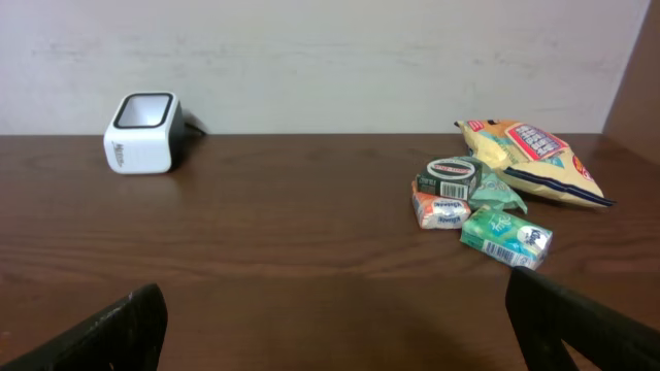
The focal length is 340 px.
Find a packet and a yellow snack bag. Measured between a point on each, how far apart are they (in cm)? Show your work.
Packet: pixel (509, 238), depth ≈ 32.7 cm
Yellow snack bag: pixel (553, 169), depth ≈ 39.1 cm
Offset in the image plane ≈ 11.2 cm
Depth offset = 39.1 − 32.7 = 6.4 cm
Distance = √(offset in the image plane² + depth offset²) = √(11.2² + 6.4²) = 12.9 cm
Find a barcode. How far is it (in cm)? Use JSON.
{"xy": [455, 191], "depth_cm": 38.4}
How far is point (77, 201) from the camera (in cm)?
42.6
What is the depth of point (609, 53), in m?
0.574
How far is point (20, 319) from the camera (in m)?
0.278
